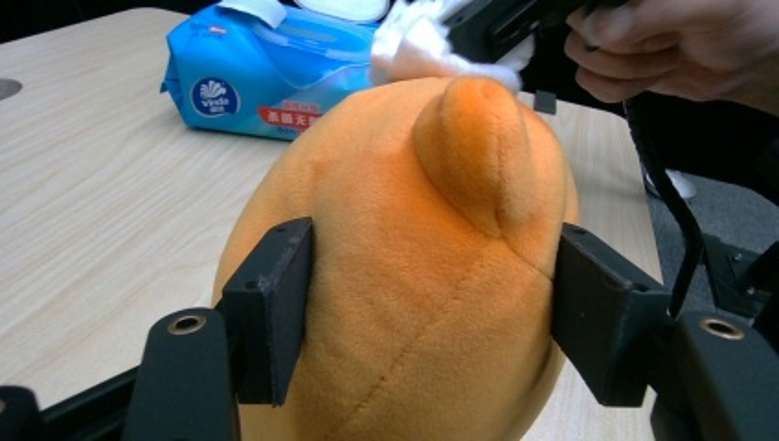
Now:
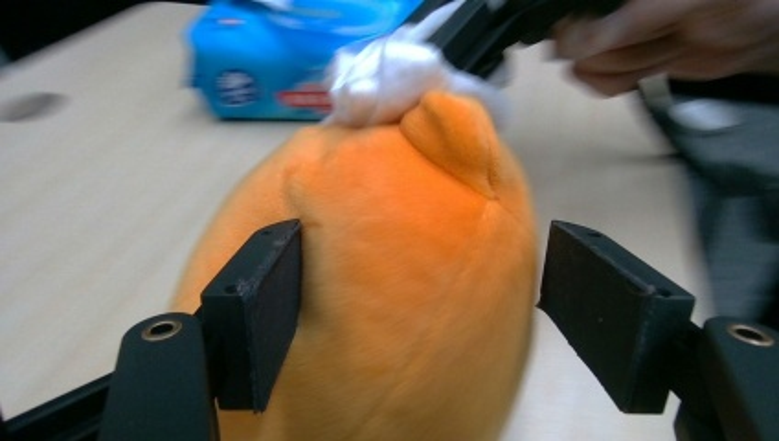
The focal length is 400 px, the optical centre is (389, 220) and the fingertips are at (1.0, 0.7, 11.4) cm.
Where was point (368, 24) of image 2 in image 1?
[356, 51]
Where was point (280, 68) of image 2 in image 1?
[262, 83]
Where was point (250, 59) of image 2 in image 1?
[233, 70]
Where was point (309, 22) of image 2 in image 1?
[297, 41]
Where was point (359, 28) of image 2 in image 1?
[346, 53]
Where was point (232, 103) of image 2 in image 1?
[206, 113]
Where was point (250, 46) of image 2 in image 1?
[234, 57]
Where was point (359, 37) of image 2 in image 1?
[345, 62]
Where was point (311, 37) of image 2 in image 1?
[298, 56]
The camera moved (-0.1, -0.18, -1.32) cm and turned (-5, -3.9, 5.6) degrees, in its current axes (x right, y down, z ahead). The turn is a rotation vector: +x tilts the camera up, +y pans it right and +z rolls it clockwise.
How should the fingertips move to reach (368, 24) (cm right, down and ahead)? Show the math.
In image 1: (356, 51)
Lens distortion: small
Without the rotation = (356, 51) rotated by (5, 3.9, -5.6) degrees = (364, 12)
Parallax in y = 12 − 24 = -12 px
Pixels from centre = 12 − 220 = -208 px
Depth = (focal length × move down − pixels from centre × move ahead) ÷ parallax = (400 × (-0.18) − (-208) × (-1.32)) ÷ (-12) = (-72 − 274.56) ÷ (-12) = -346.56 ÷ (-12) = 28.9 cm
Right of the camera = (x − centre x) × depth ÷ focal length = (368 − 389) × 28.9 ÷ 400 = -1.5 cm
Down from the camera = (y − centre y) × depth ÷ focal length = (24 − 220) × 28.9 ÷ 400 = -14.2 cm
From the fingertips = (right, down, depth) − fingertips = (-1.5, -14.2, 28.9) − (1.0, 0.7, 11.4) = (-2.5, -14.9, 17.5) cm
Between the fingers? no
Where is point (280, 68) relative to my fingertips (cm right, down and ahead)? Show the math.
In image 1: (262, 83)
Lens distortion: small
Without the rotation = (262, 83) rotated by (5, 3.9, -5.6) degrees = (273, 58)
Parallax in y = 58 − 68 = -10 px
Pixels from centre = 58 − 220 = -162 px
Depth = (focal length × move down − pixels from centre × move ahead) ÷ parallax = (400 × (-0.18) − (-162) × (-1.32)) ÷ (-10) = (-72 − 213.84) ÷ (-10) = -285.84 ÷ (-10) = 28.6 cm
Right of the camera = (x − centre x) × depth ÷ focal length = (280 − 389) × 28.6 ÷ 400 = -7.8 cm
Down from the camera = (y − centre y) × depth ÷ focal length = (68 − 220) × 28.6 ÷ 400 = -10.9 cm
From the fingertips = (right, down, depth) − fingertips = (-7.8, -10.9, 28.6) − (1.0, 0.7, 11.4) = (-8.8, -11.6, 17.2) cm
Between the fingers? no
